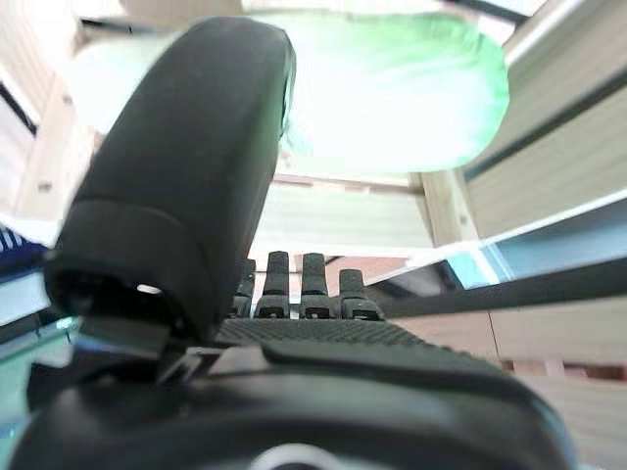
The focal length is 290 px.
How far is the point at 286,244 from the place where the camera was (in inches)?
10.90

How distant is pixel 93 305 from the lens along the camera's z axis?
0.182 ft

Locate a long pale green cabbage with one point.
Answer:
(391, 88)

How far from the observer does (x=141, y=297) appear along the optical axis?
5.7 centimetres

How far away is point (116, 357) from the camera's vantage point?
0.167 ft
